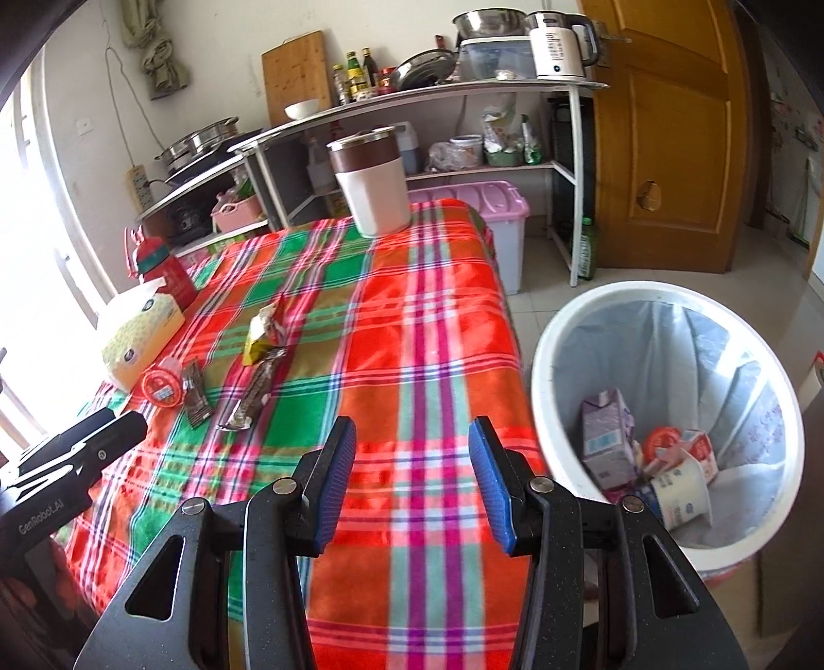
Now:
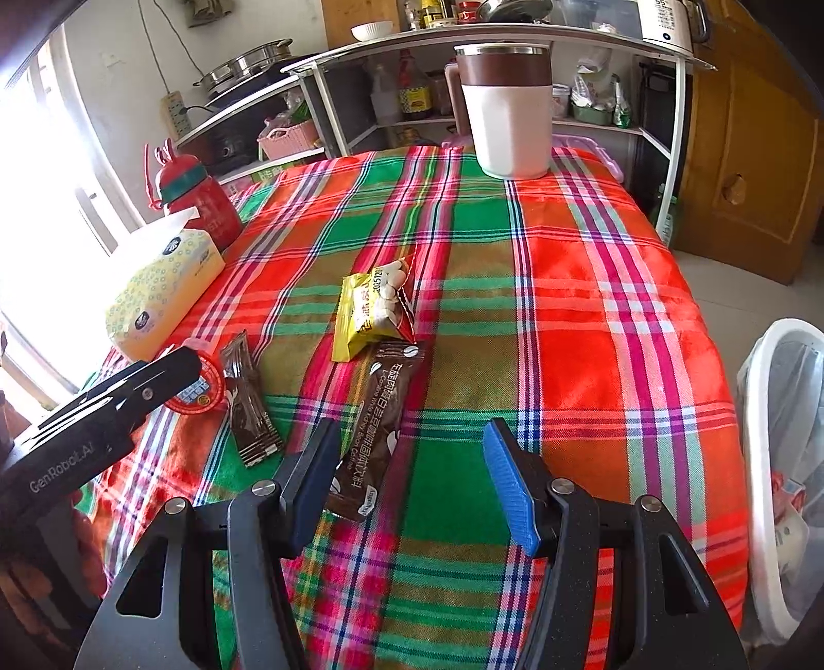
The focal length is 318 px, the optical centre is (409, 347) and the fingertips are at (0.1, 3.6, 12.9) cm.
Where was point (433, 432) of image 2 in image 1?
[287, 392]
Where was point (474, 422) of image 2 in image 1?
[308, 384]
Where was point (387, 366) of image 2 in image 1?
[266, 361]
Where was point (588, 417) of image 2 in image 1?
[372, 373]
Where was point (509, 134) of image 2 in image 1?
[368, 205]
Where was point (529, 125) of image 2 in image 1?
[382, 196]
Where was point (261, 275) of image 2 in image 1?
[208, 325]
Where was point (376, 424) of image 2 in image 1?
[256, 390]
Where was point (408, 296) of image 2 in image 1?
[279, 322]
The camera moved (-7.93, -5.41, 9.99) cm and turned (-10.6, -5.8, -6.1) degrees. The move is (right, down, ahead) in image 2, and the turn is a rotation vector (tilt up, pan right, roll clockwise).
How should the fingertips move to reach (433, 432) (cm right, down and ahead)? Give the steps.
Same point in image 1: (287, 392)
Lens distortion: too large to triangulate
Estimated depth ≈ 13.4 cm
Right of the camera = (x - centre x) × depth / focal length = (433 - 409) × 13.4 / 318 = 1.0 cm
Down from the camera = (y - centre y) × depth / focal length = (432 - 347) × 13.4 / 318 = 3.6 cm
Offset = (right, down, depth) - fingertips = (1.0, 3.6, 13.4) - (0.1, 3.6, 12.9) = (0.9, 0.0, 0.5) cm
Between the fingers? yes
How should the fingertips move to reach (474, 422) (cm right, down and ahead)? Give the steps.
Same point in image 1: (308, 384)
Lens distortion: small
With the camera's turn undone = (308, 384) rotated by (10.6, 5.8, 6.1) degrees = (342, 316)
Shift in x = 342 - 474 = -132 px
Pixels from centre = 342 - 409 = -67 px
Depth = (focal length × move right - pixels from centre × move ahead) / shift = (318 × (-7.93) - (-67) × 9.99) / (-132) = (-2521.74 - (-669.33)) / (-132) = -1852.41 / (-132) = 14.0 cm
Right of the camera ≈ 3.0 cm
Down from the camera ≈ 3.4 cm
Offset = (right, down, depth) - fingertips = (3.0, 3.4, 14.0) - (0.1, 3.6, 12.9) = (2.9, -0.2, 1.1) cm
Between the fingers? maybe
